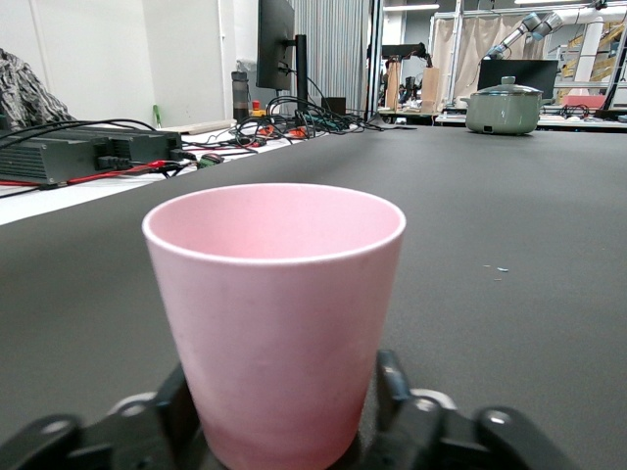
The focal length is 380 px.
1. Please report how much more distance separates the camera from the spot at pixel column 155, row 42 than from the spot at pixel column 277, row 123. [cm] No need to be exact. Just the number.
134
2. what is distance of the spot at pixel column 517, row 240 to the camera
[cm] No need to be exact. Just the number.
33
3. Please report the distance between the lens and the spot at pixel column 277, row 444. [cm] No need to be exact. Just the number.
11
